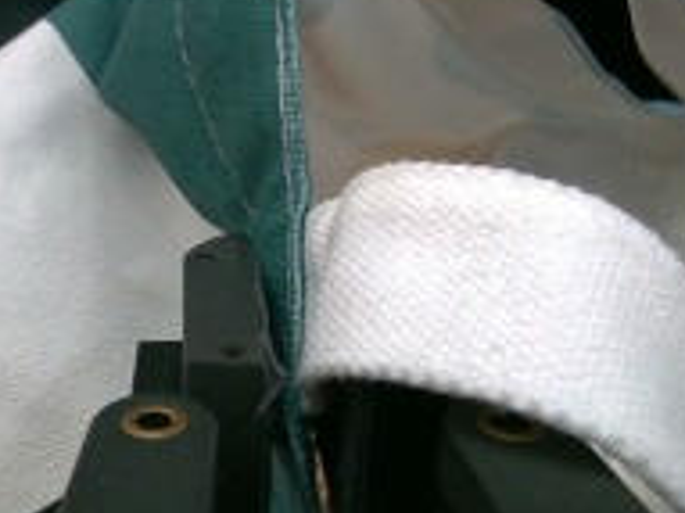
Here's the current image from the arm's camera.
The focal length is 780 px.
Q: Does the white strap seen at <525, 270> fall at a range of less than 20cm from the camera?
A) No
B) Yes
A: B)
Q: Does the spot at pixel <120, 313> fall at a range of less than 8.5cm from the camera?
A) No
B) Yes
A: A)
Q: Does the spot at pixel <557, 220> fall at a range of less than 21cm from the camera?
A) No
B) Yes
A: B)
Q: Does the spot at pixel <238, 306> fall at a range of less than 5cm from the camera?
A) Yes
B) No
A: B)
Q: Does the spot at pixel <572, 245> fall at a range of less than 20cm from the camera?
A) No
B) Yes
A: B)
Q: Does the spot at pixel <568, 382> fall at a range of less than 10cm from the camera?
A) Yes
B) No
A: A)
